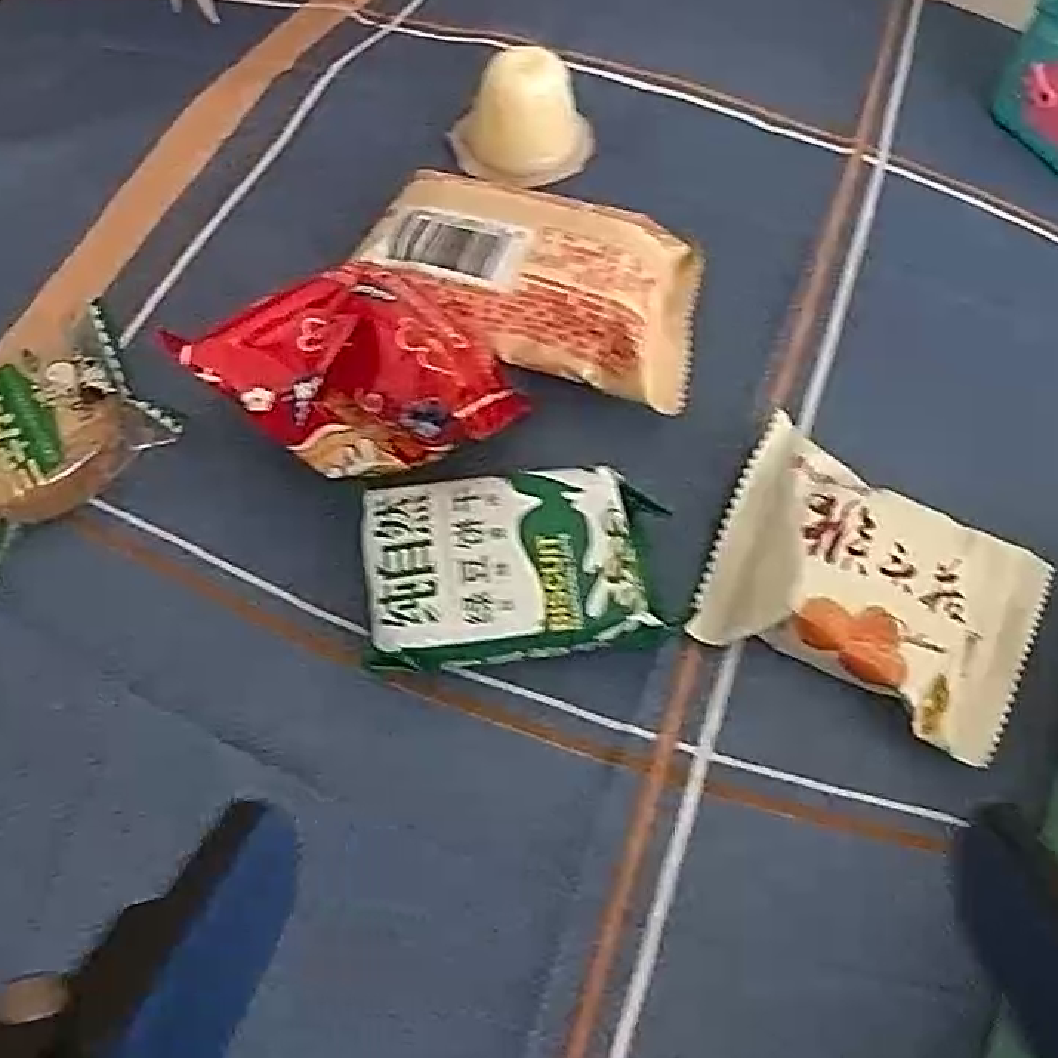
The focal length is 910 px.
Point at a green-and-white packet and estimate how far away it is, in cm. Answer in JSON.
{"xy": [506, 571], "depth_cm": 20.4}
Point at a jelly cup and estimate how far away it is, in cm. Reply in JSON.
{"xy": [526, 120], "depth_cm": 26.7}
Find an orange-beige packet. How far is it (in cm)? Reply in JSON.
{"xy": [555, 283], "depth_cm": 22.8}
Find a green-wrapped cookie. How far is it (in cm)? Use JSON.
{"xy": [37, 438], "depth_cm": 20.5}
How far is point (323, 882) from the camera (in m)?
0.194
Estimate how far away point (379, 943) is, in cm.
19.1
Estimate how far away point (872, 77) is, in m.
0.333
